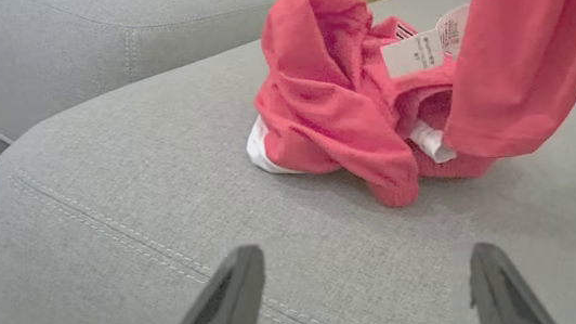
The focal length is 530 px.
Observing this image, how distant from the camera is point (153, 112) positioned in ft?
1.513

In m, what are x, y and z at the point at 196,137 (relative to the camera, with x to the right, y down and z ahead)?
(-0.069, -0.019, 0.427)

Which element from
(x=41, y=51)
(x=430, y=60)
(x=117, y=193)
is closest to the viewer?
(x=430, y=60)

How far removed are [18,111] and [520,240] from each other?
72.9 centimetres

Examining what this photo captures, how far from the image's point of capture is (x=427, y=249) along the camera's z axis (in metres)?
0.332

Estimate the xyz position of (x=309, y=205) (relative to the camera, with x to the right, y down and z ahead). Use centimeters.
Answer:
(1.4, 2.9, 36.3)

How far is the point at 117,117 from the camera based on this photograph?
0.458 m

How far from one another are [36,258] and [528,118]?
337 millimetres

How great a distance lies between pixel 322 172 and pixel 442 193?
3.52 inches

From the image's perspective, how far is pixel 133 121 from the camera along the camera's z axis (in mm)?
450

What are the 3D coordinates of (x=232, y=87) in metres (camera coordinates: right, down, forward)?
(-0.049, -0.068, 0.503)

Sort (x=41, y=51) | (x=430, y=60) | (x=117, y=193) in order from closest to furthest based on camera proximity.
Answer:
(x=430, y=60) → (x=117, y=193) → (x=41, y=51)

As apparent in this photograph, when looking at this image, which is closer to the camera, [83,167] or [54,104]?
[83,167]

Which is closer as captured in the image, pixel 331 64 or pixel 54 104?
pixel 331 64

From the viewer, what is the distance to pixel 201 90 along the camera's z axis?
0.499 meters

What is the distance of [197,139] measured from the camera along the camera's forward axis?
424 millimetres

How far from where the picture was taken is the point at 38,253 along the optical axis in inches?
15.40

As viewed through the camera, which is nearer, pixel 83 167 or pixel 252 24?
pixel 83 167

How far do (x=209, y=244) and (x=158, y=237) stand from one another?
1.39 inches

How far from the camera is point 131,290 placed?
1.155 ft

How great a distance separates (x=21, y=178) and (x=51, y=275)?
0.080 metres

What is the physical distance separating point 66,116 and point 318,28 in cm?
23.3

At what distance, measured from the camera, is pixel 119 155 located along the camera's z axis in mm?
415
